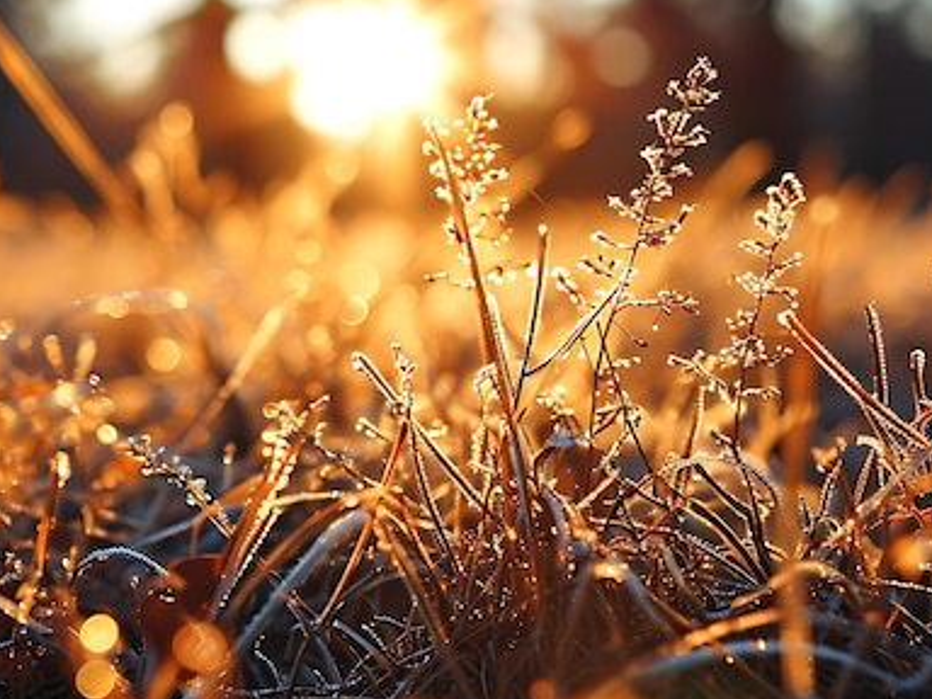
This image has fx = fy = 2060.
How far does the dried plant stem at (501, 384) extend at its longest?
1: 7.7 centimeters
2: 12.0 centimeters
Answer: 2
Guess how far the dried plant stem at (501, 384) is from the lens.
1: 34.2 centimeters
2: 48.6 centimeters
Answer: 2
